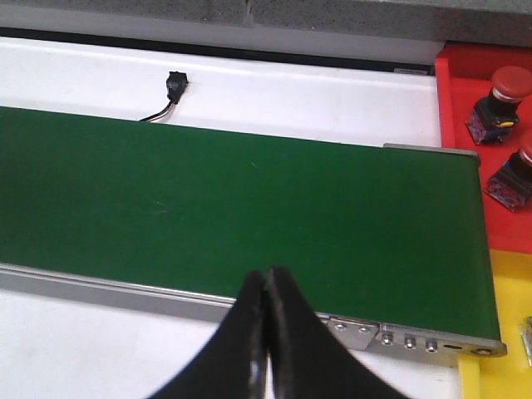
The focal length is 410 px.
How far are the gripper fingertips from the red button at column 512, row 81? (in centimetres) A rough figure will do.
about 36 cm
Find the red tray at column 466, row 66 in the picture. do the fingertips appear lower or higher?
lower
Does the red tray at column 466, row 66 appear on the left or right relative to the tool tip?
right
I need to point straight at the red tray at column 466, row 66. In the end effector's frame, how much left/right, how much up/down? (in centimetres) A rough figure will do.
22 cm right, 4 cm up
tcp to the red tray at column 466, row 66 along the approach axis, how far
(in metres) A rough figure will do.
about 0.39 m
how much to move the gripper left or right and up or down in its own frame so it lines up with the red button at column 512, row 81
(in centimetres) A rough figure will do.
22 cm right, 3 cm up
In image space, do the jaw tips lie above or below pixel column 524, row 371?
above
